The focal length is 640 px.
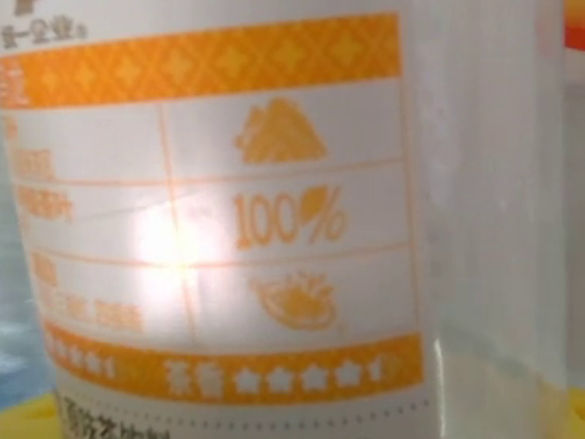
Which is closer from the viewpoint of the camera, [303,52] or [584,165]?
[303,52]

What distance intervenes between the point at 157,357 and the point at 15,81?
30mm

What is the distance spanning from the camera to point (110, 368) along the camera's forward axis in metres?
0.063

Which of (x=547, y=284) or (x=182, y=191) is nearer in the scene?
(x=182, y=191)

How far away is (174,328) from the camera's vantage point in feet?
0.196

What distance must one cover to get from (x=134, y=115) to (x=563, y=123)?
0.412 ft

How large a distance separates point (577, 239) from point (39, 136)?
129mm

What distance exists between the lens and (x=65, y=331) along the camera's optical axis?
0.065m

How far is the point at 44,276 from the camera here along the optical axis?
0.066 m

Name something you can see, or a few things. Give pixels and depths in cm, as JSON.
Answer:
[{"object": "orange bottle", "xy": [247, 192], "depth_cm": 5.7}]

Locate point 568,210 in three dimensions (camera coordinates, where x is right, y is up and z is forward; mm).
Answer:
(67, 2, 151)

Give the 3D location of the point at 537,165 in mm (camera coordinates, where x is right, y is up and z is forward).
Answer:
(61, 13, 153)

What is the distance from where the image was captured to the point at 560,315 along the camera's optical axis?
15.1 centimetres

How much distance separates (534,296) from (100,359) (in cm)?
11.8

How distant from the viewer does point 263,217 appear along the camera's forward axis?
2.26 inches

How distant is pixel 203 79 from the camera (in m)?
0.056

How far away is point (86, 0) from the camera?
0.055 metres
